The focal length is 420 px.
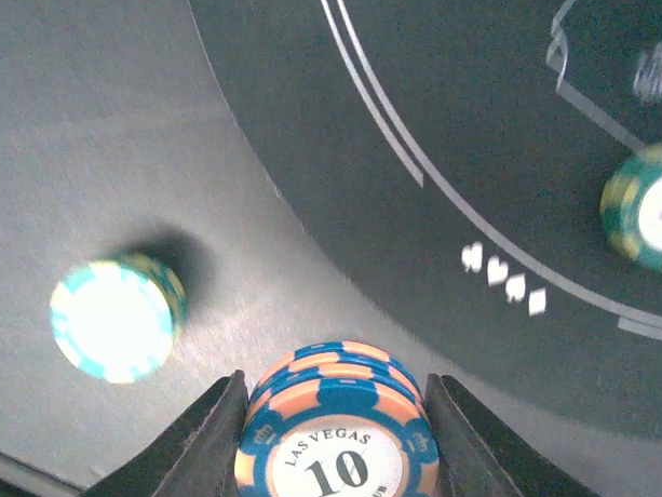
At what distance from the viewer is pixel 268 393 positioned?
0.079 metres

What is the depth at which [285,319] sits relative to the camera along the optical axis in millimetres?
168

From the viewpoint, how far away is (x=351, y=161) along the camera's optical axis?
0.157 metres

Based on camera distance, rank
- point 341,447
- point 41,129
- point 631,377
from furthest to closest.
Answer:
point 631,377
point 41,129
point 341,447

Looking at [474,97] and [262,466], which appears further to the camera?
[474,97]

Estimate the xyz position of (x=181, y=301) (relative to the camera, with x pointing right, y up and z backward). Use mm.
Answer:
(-57, -20, -159)

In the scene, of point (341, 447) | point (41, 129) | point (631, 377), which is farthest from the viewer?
point (631, 377)

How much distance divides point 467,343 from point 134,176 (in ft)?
0.473

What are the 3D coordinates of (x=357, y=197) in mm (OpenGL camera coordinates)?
(10, 19, -159)

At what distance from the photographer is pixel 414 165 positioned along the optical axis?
0.158m

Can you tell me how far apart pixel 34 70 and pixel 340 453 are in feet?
0.539

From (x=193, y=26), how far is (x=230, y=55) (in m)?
0.016

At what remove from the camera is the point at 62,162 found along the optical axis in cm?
15.4

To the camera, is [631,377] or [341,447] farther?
[631,377]

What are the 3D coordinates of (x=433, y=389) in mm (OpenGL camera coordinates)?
(20, -27, -82)

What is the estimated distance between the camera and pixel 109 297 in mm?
134

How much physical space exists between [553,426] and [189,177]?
18.1 centimetres

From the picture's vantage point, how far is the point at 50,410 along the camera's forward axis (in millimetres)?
169

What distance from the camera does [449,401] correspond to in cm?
7.4

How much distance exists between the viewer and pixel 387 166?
0.518 feet

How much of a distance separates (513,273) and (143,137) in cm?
15.0

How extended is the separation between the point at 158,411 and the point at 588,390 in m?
0.178
